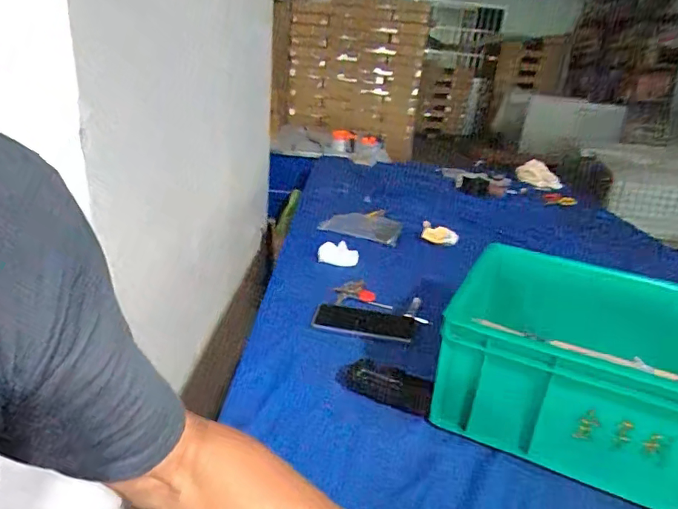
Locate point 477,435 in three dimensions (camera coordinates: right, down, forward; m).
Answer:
(0.158, 0.206, 0.551)

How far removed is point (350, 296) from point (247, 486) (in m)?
0.54

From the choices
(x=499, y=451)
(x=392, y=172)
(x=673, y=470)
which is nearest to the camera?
(x=673, y=470)

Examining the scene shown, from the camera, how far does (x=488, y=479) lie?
517 millimetres

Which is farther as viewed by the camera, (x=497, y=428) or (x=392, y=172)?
(x=392, y=172)

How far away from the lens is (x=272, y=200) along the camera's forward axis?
80.70 inches

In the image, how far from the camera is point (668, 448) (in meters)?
0.47

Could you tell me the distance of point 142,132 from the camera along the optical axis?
1089 mm

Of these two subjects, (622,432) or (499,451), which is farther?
(499,451)

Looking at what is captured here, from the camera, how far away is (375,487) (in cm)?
53.5

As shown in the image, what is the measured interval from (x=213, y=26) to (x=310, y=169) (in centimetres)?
112.2

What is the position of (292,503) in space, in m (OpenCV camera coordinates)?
(-0.032, 0.174, 0.338)

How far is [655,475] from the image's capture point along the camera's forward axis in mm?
476

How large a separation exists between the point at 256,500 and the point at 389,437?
26.2cm

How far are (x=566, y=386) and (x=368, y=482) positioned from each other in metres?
0.24

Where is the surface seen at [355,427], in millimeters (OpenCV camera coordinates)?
(20, 211, 590)

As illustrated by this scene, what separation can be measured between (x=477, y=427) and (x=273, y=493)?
29.1cm

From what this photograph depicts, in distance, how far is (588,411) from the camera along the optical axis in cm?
49.1

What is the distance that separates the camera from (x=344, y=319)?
0.82m

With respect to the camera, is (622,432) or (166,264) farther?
(166,264)

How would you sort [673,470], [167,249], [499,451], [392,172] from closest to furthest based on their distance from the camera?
[673,470] < [499,451] < [167,249] < [392,172]

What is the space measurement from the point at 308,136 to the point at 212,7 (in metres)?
1.88

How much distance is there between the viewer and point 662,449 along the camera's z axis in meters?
0.47
